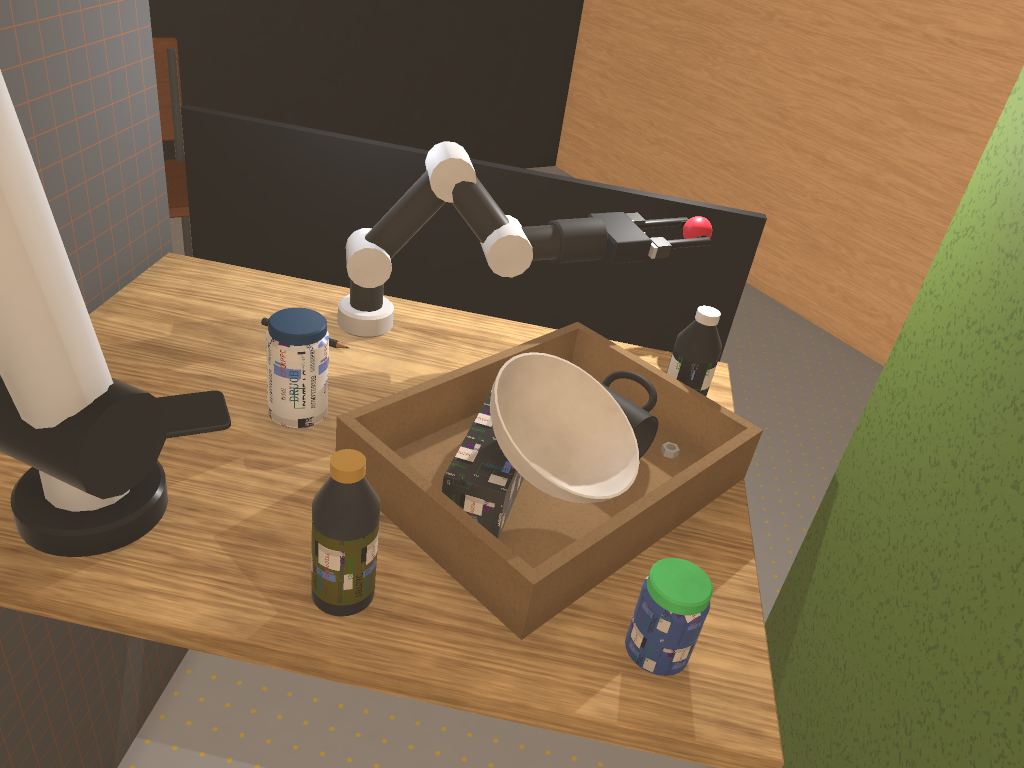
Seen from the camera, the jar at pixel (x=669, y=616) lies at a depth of 703mm.
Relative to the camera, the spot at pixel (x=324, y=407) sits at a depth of 977mm.
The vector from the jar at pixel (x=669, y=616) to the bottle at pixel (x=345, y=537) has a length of 287mm.
